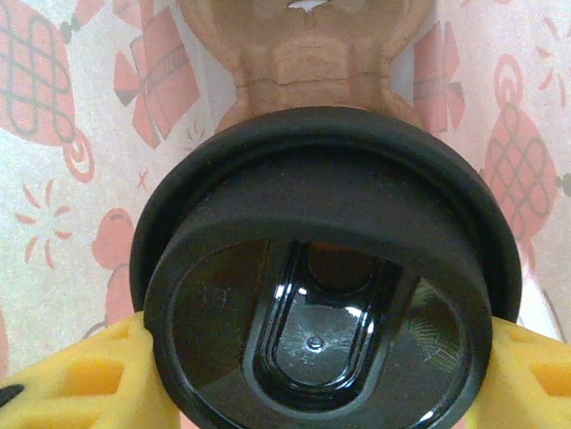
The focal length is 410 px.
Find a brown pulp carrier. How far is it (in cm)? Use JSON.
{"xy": [303, 34], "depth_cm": 17.8}
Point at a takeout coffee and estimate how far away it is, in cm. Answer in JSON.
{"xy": [314, 304], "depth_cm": 7.7}
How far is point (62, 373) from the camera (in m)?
0.066
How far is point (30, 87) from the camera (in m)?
0.101
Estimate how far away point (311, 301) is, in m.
0.077
